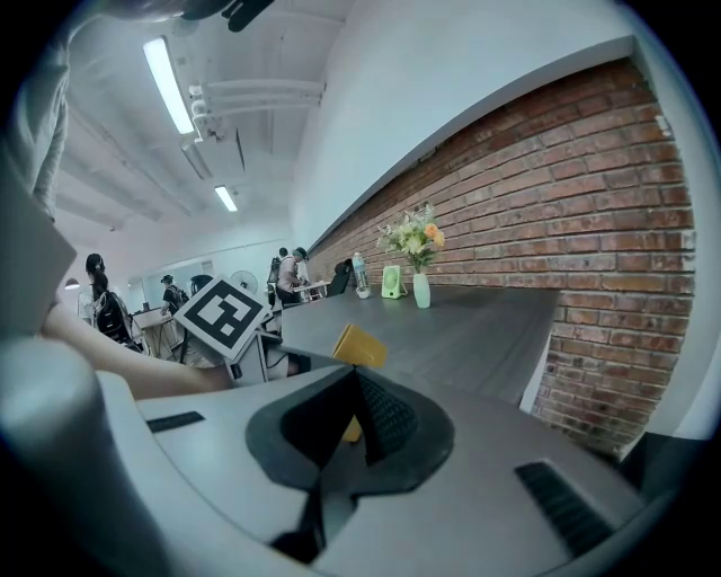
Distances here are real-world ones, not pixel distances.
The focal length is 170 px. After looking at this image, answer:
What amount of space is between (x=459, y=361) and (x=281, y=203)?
560.4 cm

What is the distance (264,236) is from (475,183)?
5208 mm

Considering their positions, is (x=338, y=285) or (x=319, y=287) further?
(x=319, y=287)

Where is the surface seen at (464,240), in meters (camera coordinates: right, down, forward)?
(0.481, -0.202, 0.706)

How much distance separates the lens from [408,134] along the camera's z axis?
641 millimetres

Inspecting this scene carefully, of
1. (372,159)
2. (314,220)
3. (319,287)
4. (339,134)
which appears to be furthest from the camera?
(319,287)

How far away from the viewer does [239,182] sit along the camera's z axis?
281.4cm

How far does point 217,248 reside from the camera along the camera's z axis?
13.017 ft

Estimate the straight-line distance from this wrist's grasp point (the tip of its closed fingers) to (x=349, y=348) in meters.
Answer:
0.128

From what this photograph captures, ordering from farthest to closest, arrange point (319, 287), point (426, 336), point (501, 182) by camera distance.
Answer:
point (319, 287) → point (501, 182) → point (426, 336)

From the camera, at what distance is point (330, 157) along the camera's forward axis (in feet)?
4.705

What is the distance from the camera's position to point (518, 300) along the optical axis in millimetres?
430

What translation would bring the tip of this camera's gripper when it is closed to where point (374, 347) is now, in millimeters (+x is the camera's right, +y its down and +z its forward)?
(28, 44, 144)

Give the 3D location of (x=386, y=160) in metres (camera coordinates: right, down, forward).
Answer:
(0.146, -0.691, 0.823)

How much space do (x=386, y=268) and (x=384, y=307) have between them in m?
0.257

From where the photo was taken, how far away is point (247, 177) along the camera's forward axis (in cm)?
281.5

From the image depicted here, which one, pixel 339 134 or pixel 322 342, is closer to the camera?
pixel 322 342

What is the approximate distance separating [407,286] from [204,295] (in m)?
1.014

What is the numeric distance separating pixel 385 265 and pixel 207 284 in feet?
4.154

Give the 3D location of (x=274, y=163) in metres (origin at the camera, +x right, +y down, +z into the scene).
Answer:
(-1.694, -2.356, 2.714)

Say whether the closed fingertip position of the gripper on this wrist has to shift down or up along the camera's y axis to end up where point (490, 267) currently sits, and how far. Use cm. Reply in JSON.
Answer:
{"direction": "up", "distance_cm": 12.4}

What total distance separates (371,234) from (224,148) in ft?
8.123

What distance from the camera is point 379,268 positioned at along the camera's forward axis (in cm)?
144.4

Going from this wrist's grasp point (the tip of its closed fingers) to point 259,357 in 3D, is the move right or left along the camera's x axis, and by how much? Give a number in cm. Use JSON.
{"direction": "left", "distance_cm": 7.8}

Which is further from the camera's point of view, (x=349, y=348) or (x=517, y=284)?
(x=517, y=284)

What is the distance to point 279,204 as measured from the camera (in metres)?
4.554

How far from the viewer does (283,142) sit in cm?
220.7
